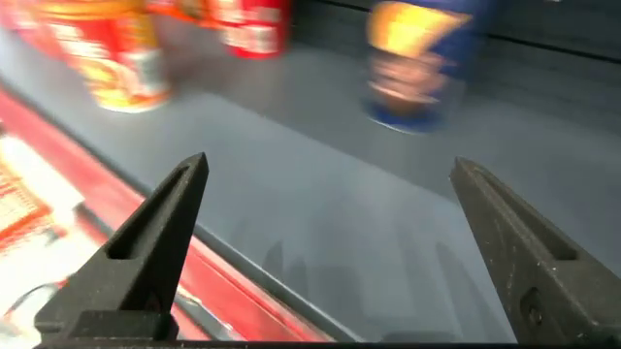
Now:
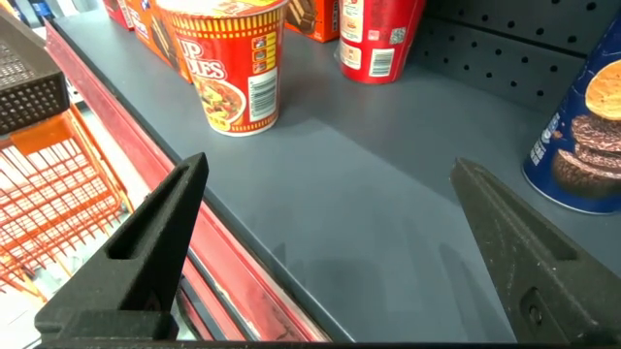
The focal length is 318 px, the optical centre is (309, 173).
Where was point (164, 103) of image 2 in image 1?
[64, 93]
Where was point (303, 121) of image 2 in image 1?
[197, 95]
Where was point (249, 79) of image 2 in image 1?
[135, 57]
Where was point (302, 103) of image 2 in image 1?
[197, 80]
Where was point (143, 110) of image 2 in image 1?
[42, 101]
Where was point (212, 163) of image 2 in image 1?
[113, 137]
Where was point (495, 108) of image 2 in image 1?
[359, 69]
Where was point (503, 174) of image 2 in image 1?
[360, 116]
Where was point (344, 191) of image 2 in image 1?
[231, 143]
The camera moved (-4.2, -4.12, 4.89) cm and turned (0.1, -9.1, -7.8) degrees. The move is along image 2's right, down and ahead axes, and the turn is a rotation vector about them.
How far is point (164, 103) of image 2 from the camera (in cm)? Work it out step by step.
Match in image 1: (64, 93)
Lens distortion: small
Without the rotation = (64, 93) rotated by (-0.1, 9.1, 7.8) degrees = (148, 75)
Parallax in y = 75 - 103 = -28 px
Pixels from centre = 75 - 173 = -98 px
Depth = (focal length * move down - pixels from centre * move ahead) / parallax = (318 * (-4.12) - (-98) * 4.89) / (-28) = (-1310.16 - (-479.22)) / (-28) = -830.94 / (-28) = 29.7 cm
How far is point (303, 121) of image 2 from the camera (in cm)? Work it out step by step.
Match in image 1: (197, 95)
Lens distortion: small
Without the rotation = (197, 95) rotated by (-0.1, 9.1, 7.8) degrees = (262, 88)
Parallax in x = 262 - 303 = -41 px
Pixels from centre = 262 - 309 = -47 px
Depth = (focal length * move right - pixels from centre * move ahead) / parallax = (318 * (-4.2) - (-47) * 4.89) / (-41) = (-1335.6 - (-229.83)) / (-41) = -1105.77 / (-41) = 27.0 cm
